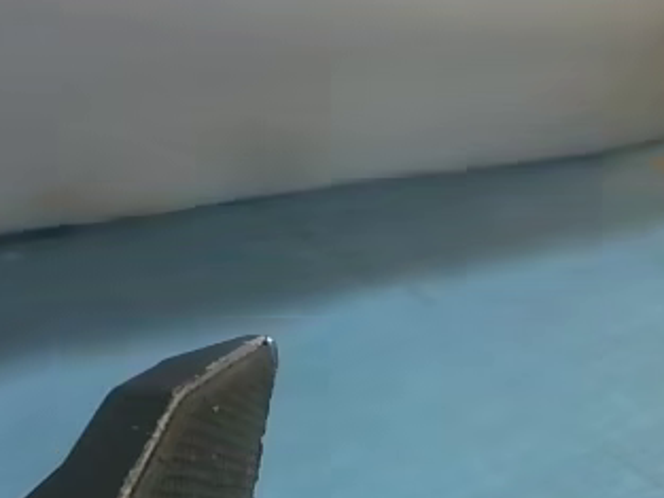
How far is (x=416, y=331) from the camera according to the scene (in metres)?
0.44

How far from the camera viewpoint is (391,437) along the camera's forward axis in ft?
1.13

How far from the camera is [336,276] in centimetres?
51.7

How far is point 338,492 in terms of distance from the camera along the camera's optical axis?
0.31m

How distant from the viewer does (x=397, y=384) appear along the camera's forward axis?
38.7 centimetres

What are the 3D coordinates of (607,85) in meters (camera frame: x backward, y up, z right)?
(-0.776, 0.157, 0.263)

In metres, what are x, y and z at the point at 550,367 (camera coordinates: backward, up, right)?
(-0.398, -0.059, 0.107)

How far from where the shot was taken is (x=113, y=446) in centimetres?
7.7

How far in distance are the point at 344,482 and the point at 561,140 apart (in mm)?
540

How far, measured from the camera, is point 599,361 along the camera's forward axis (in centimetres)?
40.3

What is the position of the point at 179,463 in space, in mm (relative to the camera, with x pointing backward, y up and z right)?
(-78, -20, -14)

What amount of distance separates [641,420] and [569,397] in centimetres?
3.6

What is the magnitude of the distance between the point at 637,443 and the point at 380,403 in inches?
4.44

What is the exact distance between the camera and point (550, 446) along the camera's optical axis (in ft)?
1.09

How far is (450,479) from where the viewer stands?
12.36 inches
